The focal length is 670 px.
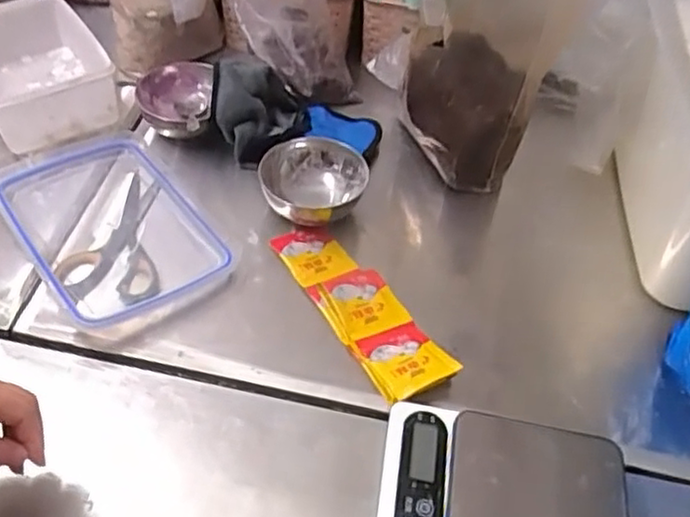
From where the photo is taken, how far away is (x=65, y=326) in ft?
1.947

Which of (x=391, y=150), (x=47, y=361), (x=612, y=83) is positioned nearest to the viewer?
(x=47, y=361)

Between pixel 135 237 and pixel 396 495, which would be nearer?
pixel 396 495

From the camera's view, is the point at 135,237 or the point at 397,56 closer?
the point at 135,237

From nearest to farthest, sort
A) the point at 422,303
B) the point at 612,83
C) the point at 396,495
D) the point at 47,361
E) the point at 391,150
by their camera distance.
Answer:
the point at 396,495 < the point at 47,361 < the point at 422,303 < the point at 612,83 < the point at 391,150

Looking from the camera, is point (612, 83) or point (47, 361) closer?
point (47, 361)

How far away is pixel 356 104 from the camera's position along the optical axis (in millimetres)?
856

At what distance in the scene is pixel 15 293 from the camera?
0.614 m

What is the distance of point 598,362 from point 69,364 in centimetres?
47.0

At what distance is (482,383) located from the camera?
23.42 inches

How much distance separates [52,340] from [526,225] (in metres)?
0.494

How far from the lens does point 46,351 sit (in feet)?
1.925

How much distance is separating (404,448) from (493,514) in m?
0.079

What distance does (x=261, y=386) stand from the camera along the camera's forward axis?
57.7 cm

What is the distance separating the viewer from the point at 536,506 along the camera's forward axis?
19.61 inches

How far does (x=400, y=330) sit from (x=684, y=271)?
0.253m

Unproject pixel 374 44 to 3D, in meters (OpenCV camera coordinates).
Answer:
(0.036, -0.283, 0.901)

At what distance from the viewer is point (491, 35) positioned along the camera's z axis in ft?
2.685

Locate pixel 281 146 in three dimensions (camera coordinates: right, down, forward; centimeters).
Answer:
(-6.8, -11.6, 69.8)

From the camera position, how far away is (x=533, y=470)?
0.516m

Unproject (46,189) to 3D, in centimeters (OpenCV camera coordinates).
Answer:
(-32.7, -7.6, 70.4)

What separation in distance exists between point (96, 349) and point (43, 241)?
142 millimetres

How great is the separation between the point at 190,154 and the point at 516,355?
42.3cm
